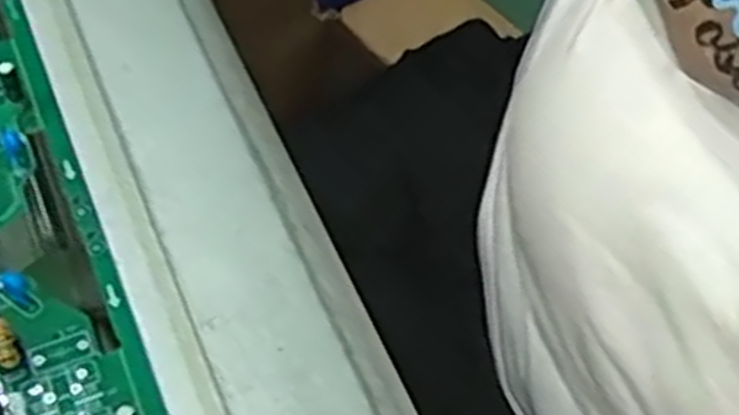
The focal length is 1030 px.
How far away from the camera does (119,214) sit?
25.1 centimetres

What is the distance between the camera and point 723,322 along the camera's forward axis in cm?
26.6

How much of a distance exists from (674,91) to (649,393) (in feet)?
0.277

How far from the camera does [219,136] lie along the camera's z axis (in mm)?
257

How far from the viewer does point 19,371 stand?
0.759 feet

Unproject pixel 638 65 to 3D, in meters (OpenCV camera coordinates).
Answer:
(0.077, -0.041, 0.296)

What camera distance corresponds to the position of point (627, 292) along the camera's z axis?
0.291m

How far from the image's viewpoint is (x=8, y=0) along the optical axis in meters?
0.293

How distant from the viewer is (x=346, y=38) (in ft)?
3.479

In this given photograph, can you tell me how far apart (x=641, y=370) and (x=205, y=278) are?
5.09 inches

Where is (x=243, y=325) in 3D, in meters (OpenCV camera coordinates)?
(-0.028, 0.026, 0.229)

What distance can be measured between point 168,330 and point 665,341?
0.438 feet

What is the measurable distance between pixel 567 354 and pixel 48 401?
16.6 cm

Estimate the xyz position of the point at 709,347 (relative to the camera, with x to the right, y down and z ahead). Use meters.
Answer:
(0.088, 0.036, 0.269)

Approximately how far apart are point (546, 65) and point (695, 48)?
93 millimetres

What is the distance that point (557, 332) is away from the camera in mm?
330

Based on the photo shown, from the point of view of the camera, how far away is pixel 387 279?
0.410m
